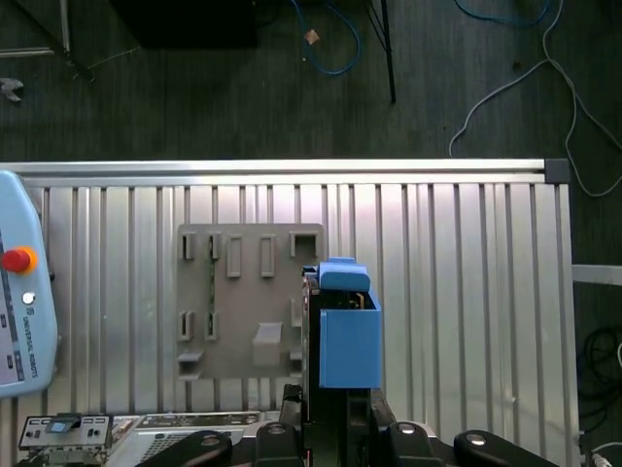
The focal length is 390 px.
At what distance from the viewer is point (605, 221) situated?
1.427m

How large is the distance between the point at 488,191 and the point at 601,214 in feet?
3.885

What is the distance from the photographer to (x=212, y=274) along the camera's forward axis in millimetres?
536

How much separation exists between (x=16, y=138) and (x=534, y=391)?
169.9 centimetres

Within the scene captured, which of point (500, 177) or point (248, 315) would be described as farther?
point (500, 177)

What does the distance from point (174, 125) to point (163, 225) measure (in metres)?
0.961

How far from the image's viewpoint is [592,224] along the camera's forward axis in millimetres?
1426

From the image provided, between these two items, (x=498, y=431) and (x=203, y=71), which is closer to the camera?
(x=498, y=431)

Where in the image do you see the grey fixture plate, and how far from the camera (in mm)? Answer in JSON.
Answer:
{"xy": [248, 301], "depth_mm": 542}

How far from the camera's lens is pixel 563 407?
0.567 m

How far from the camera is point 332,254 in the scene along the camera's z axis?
1.788 ft

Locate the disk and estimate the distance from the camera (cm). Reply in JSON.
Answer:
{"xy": [348, 336], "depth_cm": 11.9}

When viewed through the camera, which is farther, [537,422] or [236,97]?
[236,97]

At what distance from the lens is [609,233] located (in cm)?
142.6

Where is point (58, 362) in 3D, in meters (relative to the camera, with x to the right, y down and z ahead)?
(-0.353, 0.174, 0.532)

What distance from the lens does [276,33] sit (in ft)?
4.623

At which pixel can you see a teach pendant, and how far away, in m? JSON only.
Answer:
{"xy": [20, 301], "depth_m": 0.496}

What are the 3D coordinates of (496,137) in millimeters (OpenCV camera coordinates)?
(692, -375, 1429)

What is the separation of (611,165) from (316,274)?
174.4cm

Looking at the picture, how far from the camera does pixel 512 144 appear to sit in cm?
143.0
